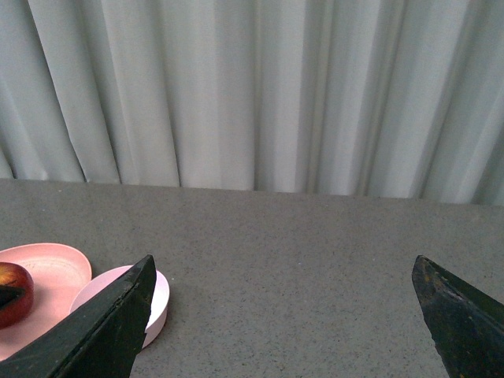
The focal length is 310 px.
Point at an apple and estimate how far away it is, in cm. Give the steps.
Position in the image: (16, 281)
Opposite edges: (16, 264), (16, 321)
Size in the image = 321 - 264 = 57 px
Real size ≈ 7.4 cm
Distance = focal length · real size / size in the image = 310 · 7.4 / 57 = 40.2 cm
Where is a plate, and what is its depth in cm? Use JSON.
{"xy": [58, 268], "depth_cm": 50.7}
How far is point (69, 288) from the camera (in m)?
0.470
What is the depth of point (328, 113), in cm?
66.7
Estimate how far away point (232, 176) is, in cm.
71.4
